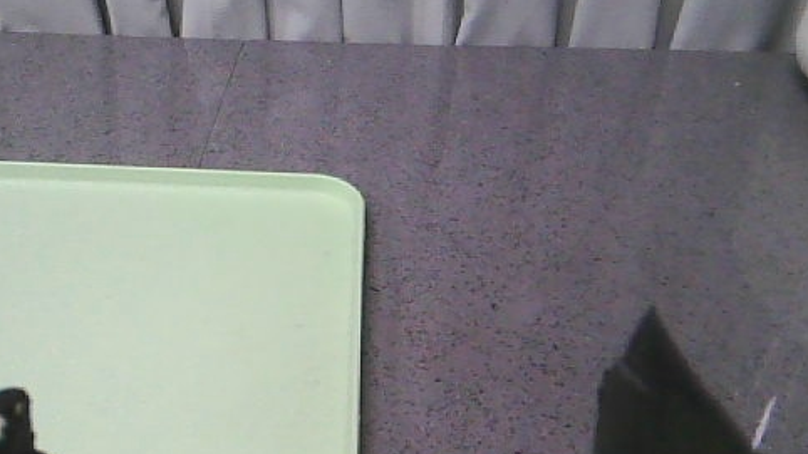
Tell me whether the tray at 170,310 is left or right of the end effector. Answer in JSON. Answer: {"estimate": "left"}
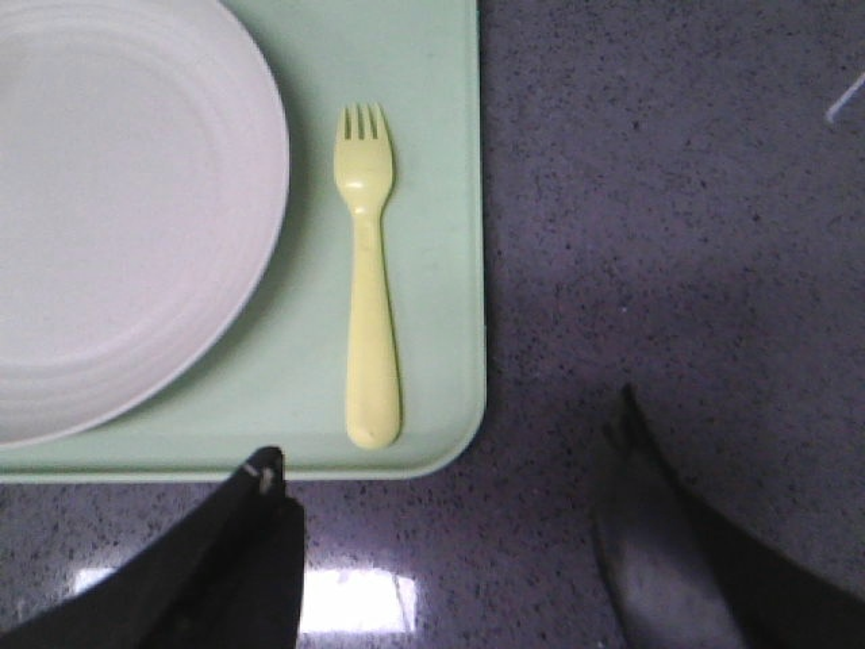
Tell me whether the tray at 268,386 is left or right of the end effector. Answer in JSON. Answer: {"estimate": "left"}
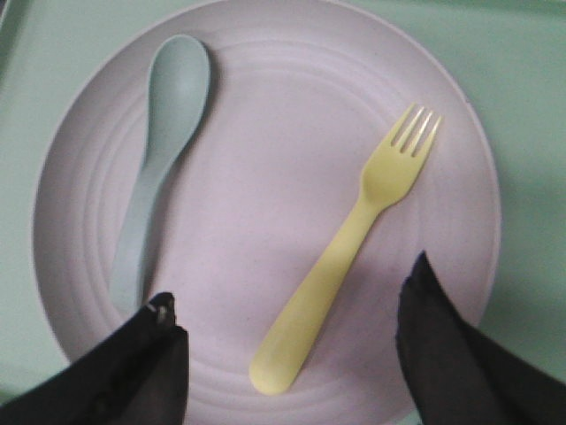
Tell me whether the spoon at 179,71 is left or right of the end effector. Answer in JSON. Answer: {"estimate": "left"}
